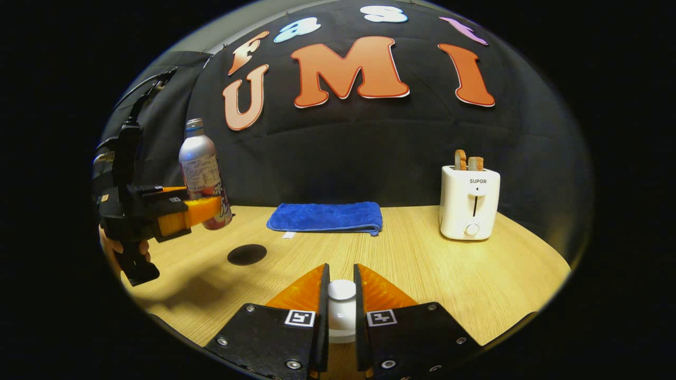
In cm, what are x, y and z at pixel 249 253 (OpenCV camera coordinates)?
(-18.9, 13.9, 29.7)

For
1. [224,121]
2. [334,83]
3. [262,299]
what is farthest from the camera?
[224,121]

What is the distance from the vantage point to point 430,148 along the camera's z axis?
0.416 metres

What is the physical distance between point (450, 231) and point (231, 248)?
47.8 centimetres

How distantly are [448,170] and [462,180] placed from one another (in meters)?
0.059

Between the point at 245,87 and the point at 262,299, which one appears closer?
the point at 262,299

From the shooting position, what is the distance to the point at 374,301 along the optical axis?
85 mm

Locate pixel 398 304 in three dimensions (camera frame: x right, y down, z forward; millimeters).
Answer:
(36, 76, 77)

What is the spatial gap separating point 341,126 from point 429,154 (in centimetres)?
27.2

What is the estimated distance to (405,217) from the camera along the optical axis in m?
0.439

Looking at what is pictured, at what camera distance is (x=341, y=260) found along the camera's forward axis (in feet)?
0.903

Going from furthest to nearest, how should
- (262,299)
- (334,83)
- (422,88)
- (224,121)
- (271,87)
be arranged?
(224,121) → (271,87) → (334,83) → (422,88) → (262,299)

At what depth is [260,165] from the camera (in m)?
0.592

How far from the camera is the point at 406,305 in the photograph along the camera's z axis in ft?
0.248

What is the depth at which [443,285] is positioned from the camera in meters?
0.167

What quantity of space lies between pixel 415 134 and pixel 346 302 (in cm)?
47.1

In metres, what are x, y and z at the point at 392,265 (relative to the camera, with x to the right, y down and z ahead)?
(0.087, 0.131, 0.244)

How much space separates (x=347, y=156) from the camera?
0.492 metres

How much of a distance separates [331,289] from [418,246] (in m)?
0.243

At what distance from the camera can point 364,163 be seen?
19.24 inches

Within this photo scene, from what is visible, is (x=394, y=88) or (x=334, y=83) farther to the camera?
(x=334, y=83)

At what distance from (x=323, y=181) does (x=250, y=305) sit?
49.6 cm

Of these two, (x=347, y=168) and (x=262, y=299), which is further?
(x=347, y=168)
